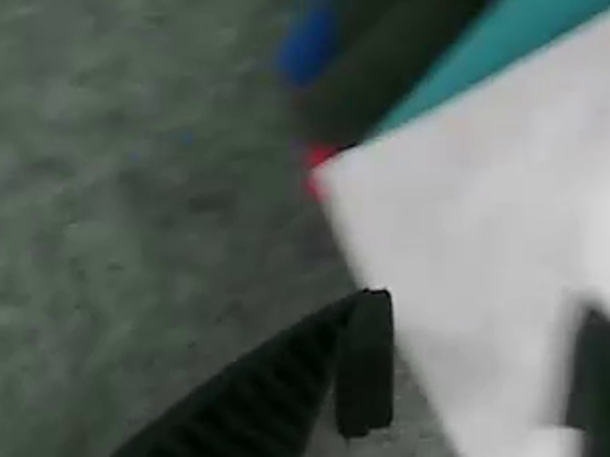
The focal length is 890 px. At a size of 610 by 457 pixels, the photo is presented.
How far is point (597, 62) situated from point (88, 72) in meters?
0.132

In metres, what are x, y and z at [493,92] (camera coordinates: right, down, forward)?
(0.040, -0.029, 0.188)

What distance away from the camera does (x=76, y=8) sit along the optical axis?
24.1cm

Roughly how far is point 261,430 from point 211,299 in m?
0.152

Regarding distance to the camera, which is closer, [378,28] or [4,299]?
[378,28]

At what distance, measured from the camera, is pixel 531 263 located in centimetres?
19.4

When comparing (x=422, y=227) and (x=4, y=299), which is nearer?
(x=422, y=227)

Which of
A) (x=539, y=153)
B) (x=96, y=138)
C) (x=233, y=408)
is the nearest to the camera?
(x=233, y=408)

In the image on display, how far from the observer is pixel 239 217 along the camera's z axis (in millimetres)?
252

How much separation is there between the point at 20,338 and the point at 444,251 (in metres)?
0.125

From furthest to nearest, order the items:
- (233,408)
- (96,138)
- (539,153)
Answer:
1. (96,138)
2. (539,153)
3. (233,408)

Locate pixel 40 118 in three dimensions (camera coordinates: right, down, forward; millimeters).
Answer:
(-68, -29, 247)

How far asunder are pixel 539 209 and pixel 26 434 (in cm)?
15.5

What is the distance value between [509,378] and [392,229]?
44mm

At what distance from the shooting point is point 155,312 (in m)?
0.257

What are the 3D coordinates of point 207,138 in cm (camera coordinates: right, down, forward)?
(-2.6, -2.5, 24.8)

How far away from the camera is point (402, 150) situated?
0.189 meters

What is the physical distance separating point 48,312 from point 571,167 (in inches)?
5.76

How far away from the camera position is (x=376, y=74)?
0.199 metres

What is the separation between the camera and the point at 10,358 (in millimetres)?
259

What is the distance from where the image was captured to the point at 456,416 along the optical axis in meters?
0.204

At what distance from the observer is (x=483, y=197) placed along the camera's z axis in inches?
7.54

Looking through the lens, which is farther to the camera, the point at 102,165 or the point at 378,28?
the point at 102,165
